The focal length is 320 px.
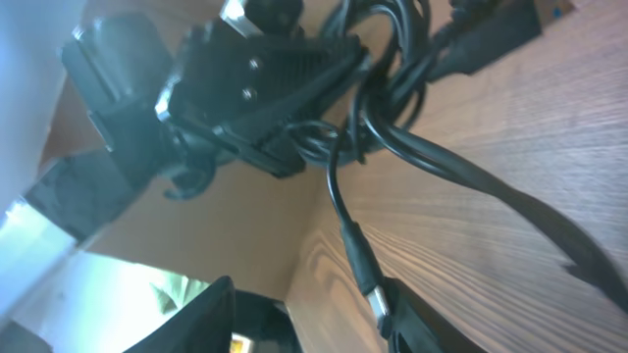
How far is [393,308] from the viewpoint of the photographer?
0.272 ft

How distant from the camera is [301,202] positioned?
0.908 metres

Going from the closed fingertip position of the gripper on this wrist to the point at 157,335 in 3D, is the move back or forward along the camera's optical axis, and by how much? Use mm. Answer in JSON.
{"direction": "back", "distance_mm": 37}

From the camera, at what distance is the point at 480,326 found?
257 millimetres

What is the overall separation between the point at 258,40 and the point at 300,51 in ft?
0.106

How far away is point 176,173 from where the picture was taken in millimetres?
250

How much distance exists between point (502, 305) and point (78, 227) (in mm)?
327

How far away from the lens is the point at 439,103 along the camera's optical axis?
410 millimetres

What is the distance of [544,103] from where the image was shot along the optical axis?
0.842 ft

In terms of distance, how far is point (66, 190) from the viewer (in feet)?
0.749

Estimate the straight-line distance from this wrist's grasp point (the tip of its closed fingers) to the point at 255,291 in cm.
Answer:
88.0

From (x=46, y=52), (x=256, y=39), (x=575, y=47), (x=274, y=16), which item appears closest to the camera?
(x=256, y=39)

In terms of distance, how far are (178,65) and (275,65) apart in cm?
5.8

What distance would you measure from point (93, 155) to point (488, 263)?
321mm

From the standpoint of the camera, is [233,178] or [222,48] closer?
[222,48]

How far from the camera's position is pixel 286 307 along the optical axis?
0.885m

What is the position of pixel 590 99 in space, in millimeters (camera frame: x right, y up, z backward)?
(196, 54, -221)

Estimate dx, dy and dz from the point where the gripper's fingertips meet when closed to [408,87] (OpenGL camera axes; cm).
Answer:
(3.7, 6.8, -2.5)

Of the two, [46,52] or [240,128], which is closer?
[240,128]

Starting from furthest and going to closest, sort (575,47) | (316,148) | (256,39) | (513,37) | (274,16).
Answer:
(575,47) → (274,16) → (256,39) → (316,148) → (513,37)

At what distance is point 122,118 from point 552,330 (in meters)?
0.332

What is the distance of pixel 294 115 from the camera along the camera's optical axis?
0.556ft

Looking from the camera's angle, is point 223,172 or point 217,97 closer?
point 217,97

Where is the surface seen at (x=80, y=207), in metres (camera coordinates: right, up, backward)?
(-0.169, -0.023, -0.232)

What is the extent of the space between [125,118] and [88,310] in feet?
8.537

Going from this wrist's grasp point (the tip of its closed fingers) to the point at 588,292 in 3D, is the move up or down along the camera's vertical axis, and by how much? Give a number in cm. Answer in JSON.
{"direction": "down", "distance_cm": 3.6}

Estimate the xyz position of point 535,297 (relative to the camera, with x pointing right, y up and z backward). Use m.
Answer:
(0.157, -0.085, -0.220)
